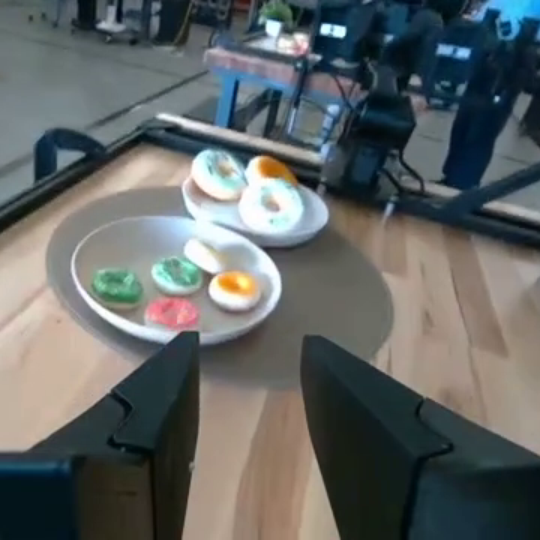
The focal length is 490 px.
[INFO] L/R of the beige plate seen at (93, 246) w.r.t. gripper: Left
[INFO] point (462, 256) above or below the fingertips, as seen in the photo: Above
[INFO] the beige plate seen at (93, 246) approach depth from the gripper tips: 36.7 centimeters
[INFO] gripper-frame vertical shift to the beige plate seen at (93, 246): Down: 8.4 centimeters
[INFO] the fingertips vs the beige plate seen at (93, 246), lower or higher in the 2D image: Lower
